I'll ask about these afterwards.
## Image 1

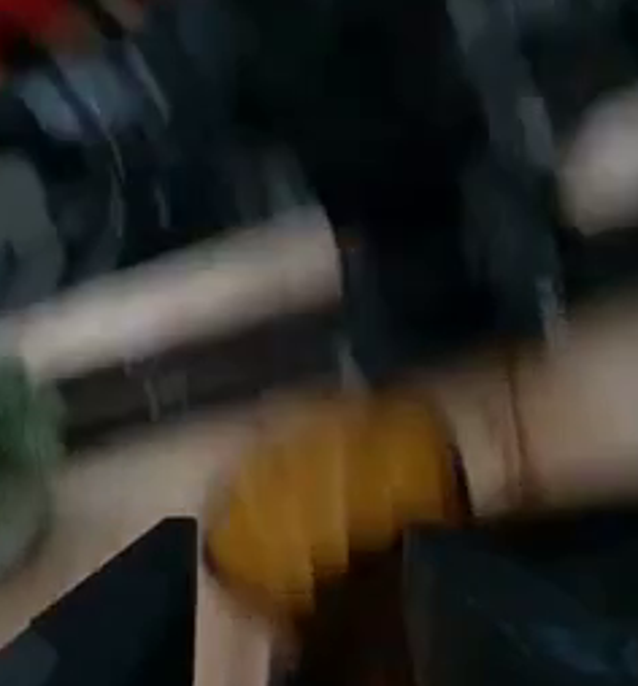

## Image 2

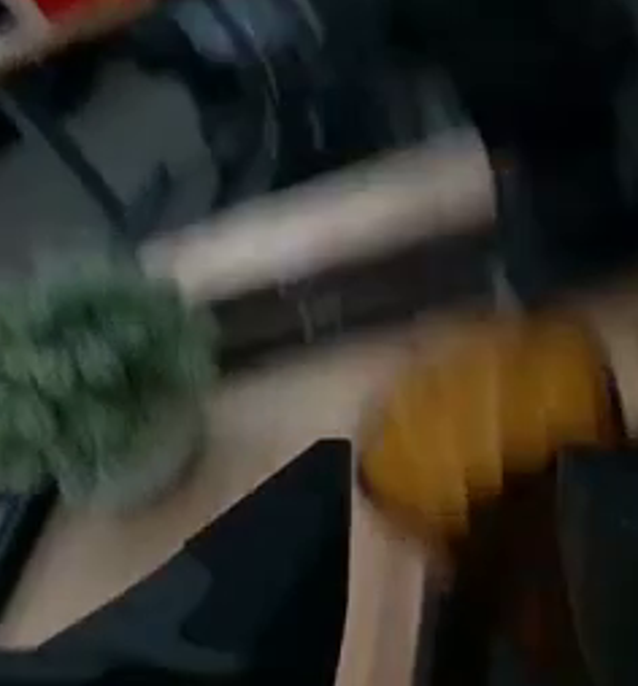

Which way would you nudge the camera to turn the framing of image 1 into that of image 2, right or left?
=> left
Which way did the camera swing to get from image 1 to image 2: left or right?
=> left
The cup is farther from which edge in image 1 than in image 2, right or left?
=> right
